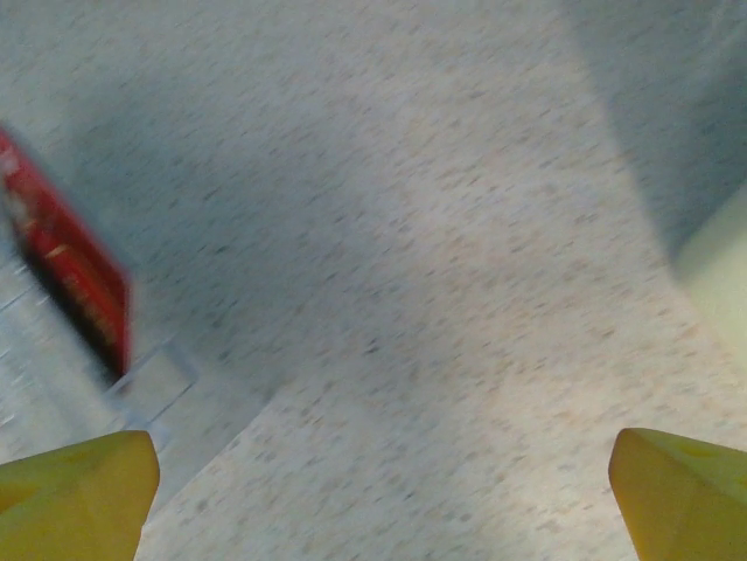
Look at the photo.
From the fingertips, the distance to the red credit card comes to 12.3 centimetres.
